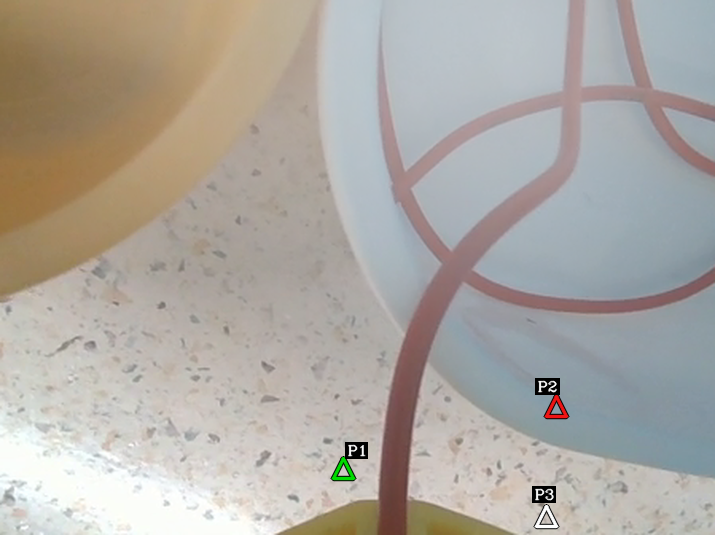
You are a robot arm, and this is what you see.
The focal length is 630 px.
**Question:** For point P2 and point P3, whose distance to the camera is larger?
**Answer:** Point P3 is farther.

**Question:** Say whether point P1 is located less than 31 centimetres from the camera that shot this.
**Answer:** yes

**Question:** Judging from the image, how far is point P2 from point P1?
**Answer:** My estimate is 7.6 centimetres.

